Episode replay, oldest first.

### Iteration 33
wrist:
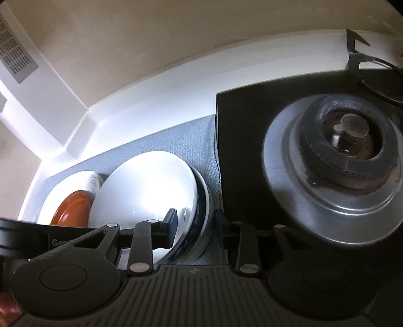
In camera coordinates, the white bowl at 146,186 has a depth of 18.8 centimeters.
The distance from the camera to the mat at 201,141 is 25.4 centimeters.
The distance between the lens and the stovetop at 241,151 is 22.2 centimeters.
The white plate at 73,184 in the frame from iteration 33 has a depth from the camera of 29.5 centimeters.
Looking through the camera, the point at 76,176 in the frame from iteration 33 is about 29.4 centimeters away.

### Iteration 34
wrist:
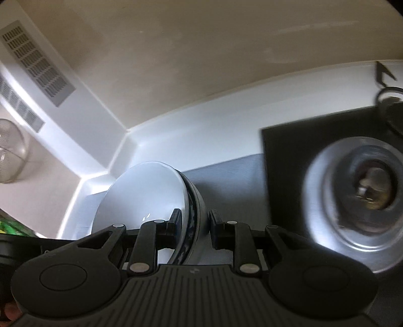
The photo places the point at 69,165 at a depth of 46.2 centimeters.
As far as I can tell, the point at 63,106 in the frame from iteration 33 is 38.7 centimeters from the camera.
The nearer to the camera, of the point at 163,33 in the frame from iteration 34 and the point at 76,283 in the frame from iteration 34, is the point at 76,283 in the frame from iteration 34.

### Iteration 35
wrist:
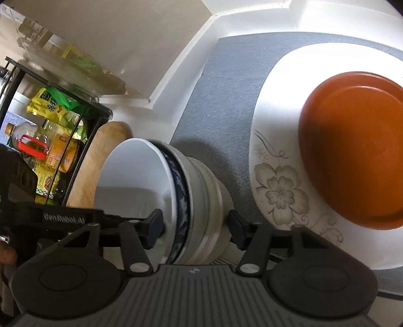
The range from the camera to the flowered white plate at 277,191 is 14.3 centimeters.
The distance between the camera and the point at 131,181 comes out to 18.3 centimeters.
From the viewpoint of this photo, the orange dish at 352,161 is 12.4 centimeters away.
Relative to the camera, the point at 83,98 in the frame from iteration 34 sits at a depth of 40.4 centimeters.
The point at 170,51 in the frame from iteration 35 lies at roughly 26.0 centimeters from the camera.

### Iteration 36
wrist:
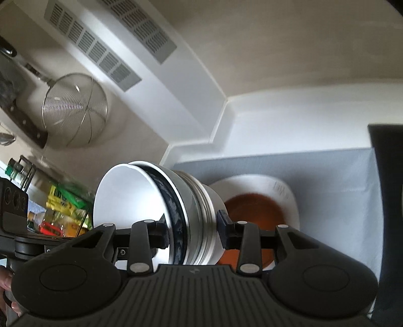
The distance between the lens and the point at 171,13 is 31.1 centimeters.
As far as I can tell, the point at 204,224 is 13.7 centimeters from the camera.
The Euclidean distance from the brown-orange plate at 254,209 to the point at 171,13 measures 45.1 centimeters.
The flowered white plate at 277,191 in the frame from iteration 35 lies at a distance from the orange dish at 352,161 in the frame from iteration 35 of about 8.0 centimeters.
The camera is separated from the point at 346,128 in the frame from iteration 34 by 23.2 centimeters.
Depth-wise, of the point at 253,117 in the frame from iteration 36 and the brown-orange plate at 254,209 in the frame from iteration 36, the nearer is the brown-orange plate at 254,209 in the frame from iteration 36.
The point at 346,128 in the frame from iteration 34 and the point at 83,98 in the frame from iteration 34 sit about 57.9 centimeters from each other.
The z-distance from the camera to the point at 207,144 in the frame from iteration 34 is 38.8 centimeters.
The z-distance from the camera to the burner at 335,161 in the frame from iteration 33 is 12.6 centimeters.
